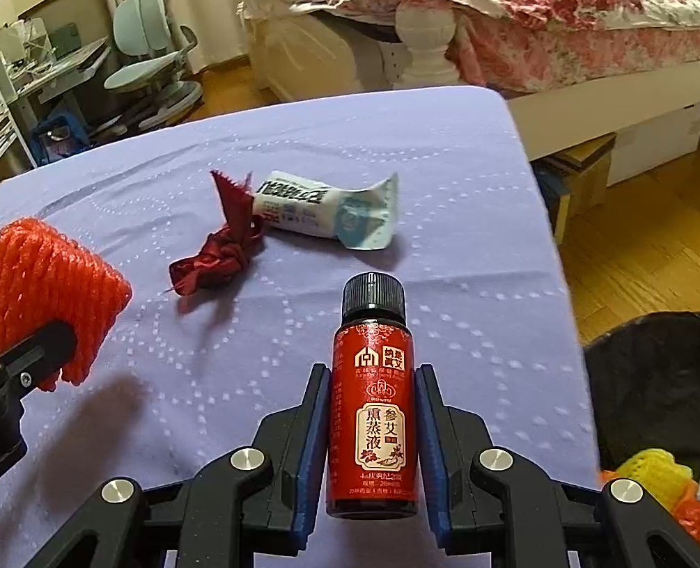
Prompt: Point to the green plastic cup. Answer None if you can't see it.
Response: None

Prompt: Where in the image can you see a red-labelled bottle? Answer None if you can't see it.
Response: x=373, y=416

